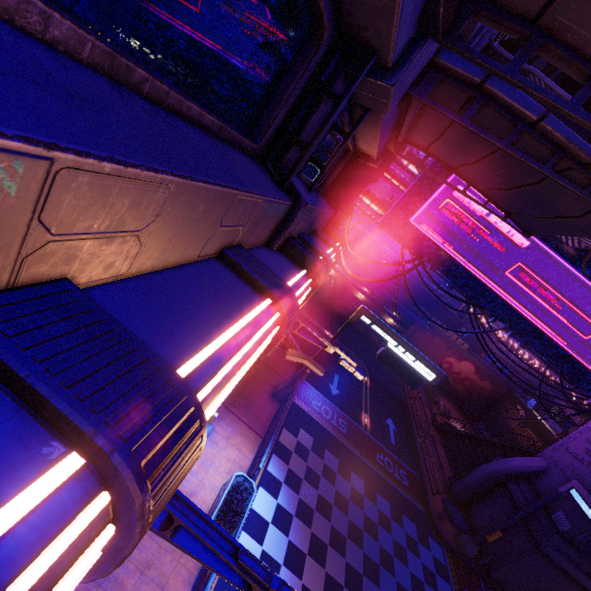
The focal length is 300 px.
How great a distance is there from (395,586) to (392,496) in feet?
15.2

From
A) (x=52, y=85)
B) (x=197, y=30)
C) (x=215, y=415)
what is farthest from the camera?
(x=215, y=415)

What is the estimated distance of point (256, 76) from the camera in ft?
8.44

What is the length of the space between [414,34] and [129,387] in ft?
12.9

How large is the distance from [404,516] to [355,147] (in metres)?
18.7

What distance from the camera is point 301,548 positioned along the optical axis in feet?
37.1

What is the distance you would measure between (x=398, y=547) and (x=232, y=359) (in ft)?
59.3

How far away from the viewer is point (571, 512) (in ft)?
51.7

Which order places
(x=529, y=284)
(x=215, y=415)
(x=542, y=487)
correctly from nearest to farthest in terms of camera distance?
(x=215, y=415) → (x=529, y=284) → (x=542, y=487)

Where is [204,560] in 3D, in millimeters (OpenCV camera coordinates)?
(-788, 2292, 2561)

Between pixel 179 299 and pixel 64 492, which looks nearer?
pixel 64 492

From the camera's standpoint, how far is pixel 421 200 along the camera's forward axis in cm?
1314

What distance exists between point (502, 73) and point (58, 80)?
11.4 ft

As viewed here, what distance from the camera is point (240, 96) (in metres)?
2.59

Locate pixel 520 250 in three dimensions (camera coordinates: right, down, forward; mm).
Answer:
(9506, -1893, 12492)

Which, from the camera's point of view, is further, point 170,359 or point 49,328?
point 170,359

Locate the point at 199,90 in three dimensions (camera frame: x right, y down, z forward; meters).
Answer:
(-0.70, -1.49, 2.15)

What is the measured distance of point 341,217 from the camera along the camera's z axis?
8.84m

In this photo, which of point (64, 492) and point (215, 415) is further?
point (215, 415)

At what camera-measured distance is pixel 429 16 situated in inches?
105

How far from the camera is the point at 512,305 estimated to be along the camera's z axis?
13.6 m

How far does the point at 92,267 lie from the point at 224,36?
71.4 inches

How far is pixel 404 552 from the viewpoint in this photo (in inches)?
562
